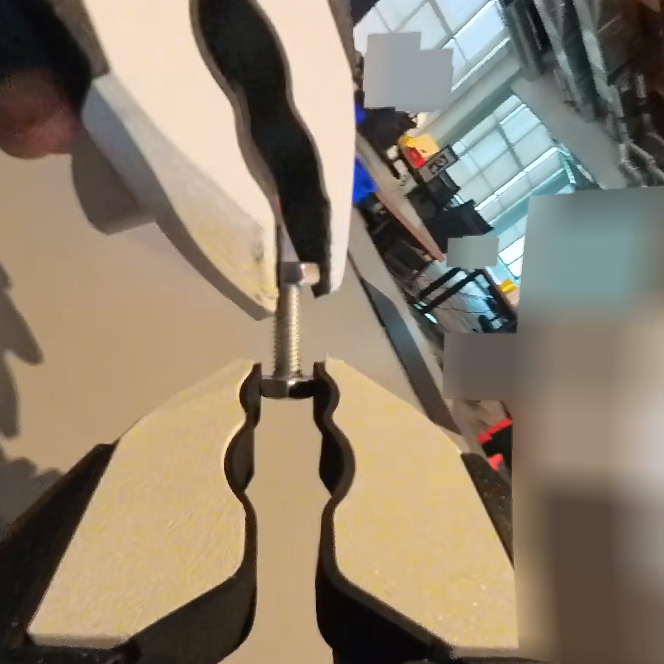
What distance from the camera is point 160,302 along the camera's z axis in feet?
1.04

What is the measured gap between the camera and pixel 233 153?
110 millimetres

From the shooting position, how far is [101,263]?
0.29 meters

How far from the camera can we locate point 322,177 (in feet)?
0.41

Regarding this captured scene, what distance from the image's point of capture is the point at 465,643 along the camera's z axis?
0.194ft

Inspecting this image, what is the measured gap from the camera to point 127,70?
98mm

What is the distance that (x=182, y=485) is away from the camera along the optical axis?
0.259 feet

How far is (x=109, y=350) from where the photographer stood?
252 mm

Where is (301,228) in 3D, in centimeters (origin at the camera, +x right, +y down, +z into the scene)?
(-0.9, -2.4, 13.2)

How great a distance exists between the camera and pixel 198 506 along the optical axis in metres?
0.07
